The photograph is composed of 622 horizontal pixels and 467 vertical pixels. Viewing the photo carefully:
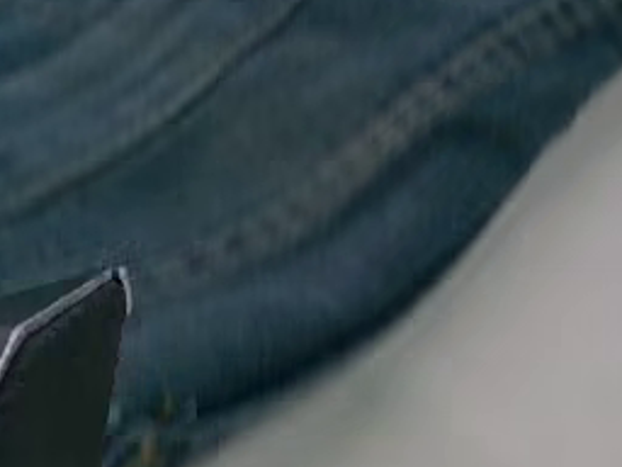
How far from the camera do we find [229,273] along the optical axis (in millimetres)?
198

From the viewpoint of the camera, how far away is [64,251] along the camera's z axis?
0.200 meters

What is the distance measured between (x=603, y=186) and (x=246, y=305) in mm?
91

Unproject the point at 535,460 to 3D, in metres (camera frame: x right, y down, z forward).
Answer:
(0.042, 0.042, 0.175)

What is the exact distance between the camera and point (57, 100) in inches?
9.45

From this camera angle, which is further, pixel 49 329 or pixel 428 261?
pixel 428 261

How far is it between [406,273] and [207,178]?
4.9 cm

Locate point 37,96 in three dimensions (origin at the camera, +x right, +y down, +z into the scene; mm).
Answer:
(-67, -34, 241)

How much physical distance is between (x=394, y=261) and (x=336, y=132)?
0.035m

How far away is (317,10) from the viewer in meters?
0.250

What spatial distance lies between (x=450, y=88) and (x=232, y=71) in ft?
0.179

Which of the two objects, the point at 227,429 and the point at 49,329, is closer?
the point at 49,329

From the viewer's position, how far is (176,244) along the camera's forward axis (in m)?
0.203

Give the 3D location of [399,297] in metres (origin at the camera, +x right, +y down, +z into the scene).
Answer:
(0.018, 0.013, 0.198)

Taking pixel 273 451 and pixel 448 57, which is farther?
pixel 448 57

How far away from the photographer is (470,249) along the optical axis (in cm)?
21.1

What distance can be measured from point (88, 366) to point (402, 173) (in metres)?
0.125

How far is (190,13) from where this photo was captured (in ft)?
0.856

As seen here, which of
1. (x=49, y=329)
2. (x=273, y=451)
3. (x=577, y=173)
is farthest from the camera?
(x=577, y=173)

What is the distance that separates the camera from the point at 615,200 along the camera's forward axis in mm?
219

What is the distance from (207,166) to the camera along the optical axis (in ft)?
0.706

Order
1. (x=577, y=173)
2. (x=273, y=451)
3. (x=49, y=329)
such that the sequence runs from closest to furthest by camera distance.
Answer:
(x=49, y=329) → (x=273, y=451) → (x=577, y=173)

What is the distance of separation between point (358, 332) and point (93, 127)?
8.4 centimetres
